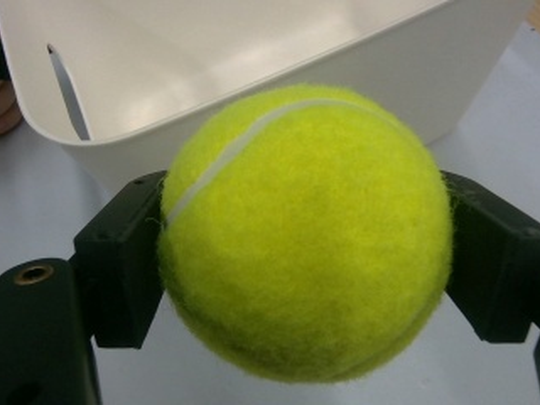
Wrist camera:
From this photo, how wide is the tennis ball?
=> 6.5 cm
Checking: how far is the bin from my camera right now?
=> 32.8 cm
